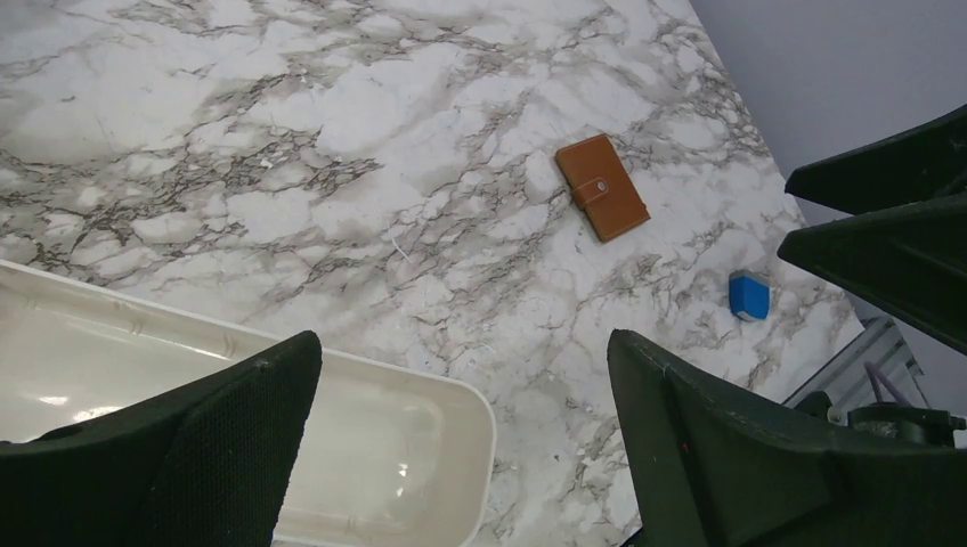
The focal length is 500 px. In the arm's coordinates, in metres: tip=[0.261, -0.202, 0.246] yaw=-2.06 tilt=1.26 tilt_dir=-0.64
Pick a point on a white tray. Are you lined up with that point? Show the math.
White tray: at (102, 348)
Going straight down, the gripper lands at: (335, 409)
Gap right in the image ≈ -0.143 m
Gap up in the image ≈ 0.030 m
Image right, in the arm's axes = (cos(yaw), sin(yaw)) = (cos(-2.06), sin(-2.06)) = (-0.470, -0.883)
Image up, in the arm's axes = (-sin(yaw), cos(yaw)) = (0.883, -0.470)
Move = gap right * image right + gap up * image up = -0.143 * (-0.470, -0.883) + 0.030 * (0.883, -0.470) = (0.094, 0.112) m
New position = tip + move = (0.261, -0.202) + (0.094, 0.112) = (0.355, -0.090) m
Distance to move = sqrt(0.094^2 + 0.112^2) = 0.146 m
Lined up (within 0.02 m)? 0.146 >= 0.02, so no
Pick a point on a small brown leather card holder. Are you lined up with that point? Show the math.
Small brown leather card holder: at (602, 188)
Going straight down, the gripper lands at: (335, 409)
Gap right in the image ≈ 0.238 m
Gap up in the image ≈ 0.224 m
Image right, in the arm's axes = (cos(yaw), sin(yaw)) = (cos(-2.06), sin(-2.06)) = (-0.470, -0.883)
Image up, in the arm's axes = (-sin(yaw), cos(yaw)) = (0.883, -0.470)
Move = gap right * image right + gap up * image up = 0.238 * (-0.470, -0.883) + 0.224 * (0.883, -0.470) = (0.086, -0.315) m
New position = tip + move = (0.261, -0.202) + (0.086, -0.315) = (0.347, -0.517) m
Distance to move = sqrt(0.086^2 + (-0.315)^2) = 0.327 m
Lined up (within 0.02 m)? 0.327 >= 0.02, so no
